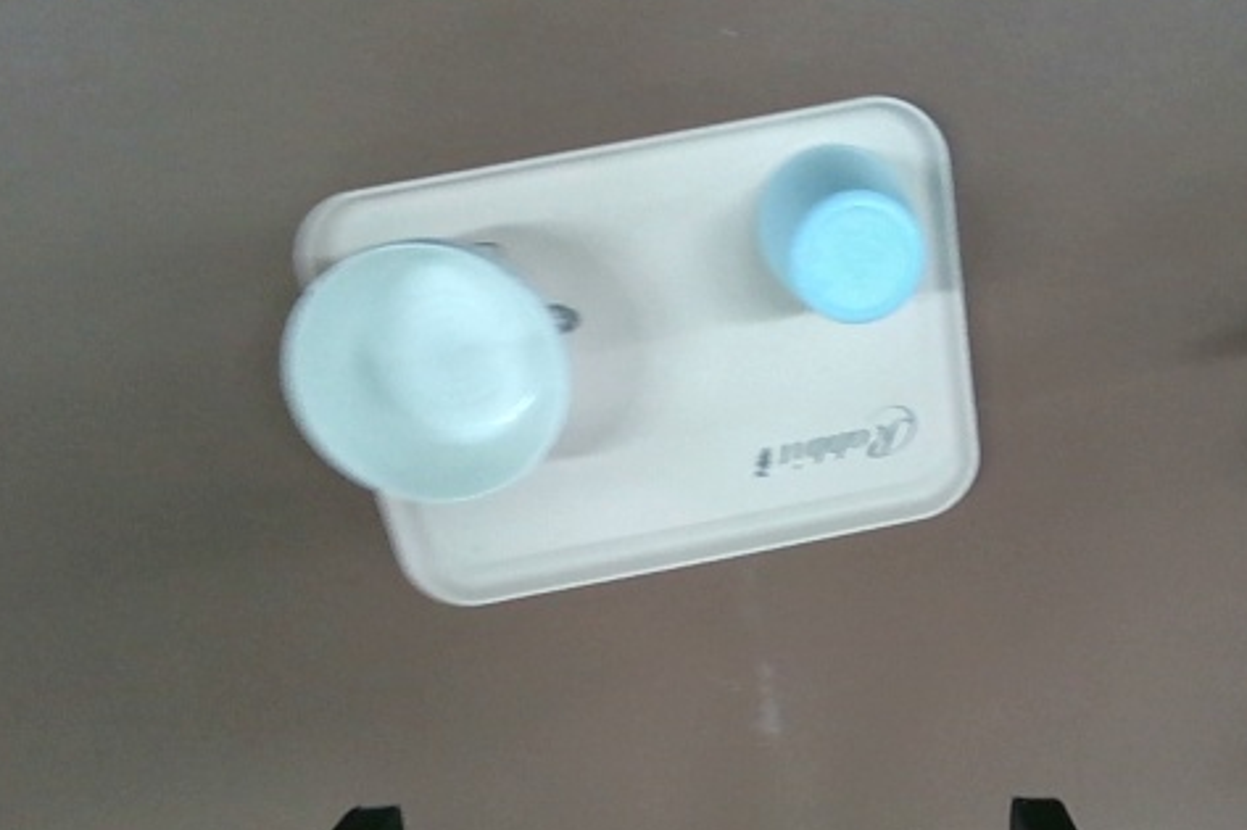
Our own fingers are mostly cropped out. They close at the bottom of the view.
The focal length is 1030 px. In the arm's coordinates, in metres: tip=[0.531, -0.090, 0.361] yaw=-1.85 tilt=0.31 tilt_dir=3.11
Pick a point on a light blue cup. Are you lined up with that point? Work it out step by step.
Light blue cup: pixel (842, 246)
Going straight down, the gripper lands at: (693, 279)
Error right in the picture ≈ 0.062 m
Error up in the picture ≈ 0.032 m
Picture right, in the arm's axes = (cos(yaw), sin(yaw)) = (cos(-1.85), sin(-1.85)) = (-0.276, -0.961)
Picture up, in the arm's axes = (-sin(yaw), cos(yaw)) = (0.961, -0.276)
Move = error right × picture right + error up × picture up = 0.062 × (-0.276, -0.961) + 0.032 × (0.961, -0.276) = (0.014, -0.068) m
Goal = tip + move = (0.531, -0.090) + (0.014, -0.068) = (0.545, -0.158) m
Distance to move = √(0.014² + (-0.068)²) = 0.069 m
Lined up (within 0.02 m)? 0.069 ≥ 0.02, so no
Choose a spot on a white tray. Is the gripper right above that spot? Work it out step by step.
White tray: pixel (744, 422)
Going straight down, the gripper lands at: (693, 279)
Error right in the picture ≈ 0.023 m
Error up in the picture ≈ -0.076 m
Picture right, in the arm's axes = (cos(yaw), sin(yaw)) = (cos(-1.85), sin(-1.85)) = (-0.276, -0.961)
Picture up, in the arm's axes = (-sin(yaw), cos(yaw)) = (0.961, -0.276)
Move = error right × picture right + error up × picture up = 0.023 × (-0.276, -0.961) + (-0.076) × (0.961, -0.276) = (-0.079, -0.001) m
Goal = tip + move = (0.531, -0.090) + (-0.079, -0.001) = (0.452, -0.091) m
Distance to move = √((-0.079)² + (-0.001)²) = 0.079 m
Lined up (within 0.02 m)? 0.079 ≥ 0.02, so no
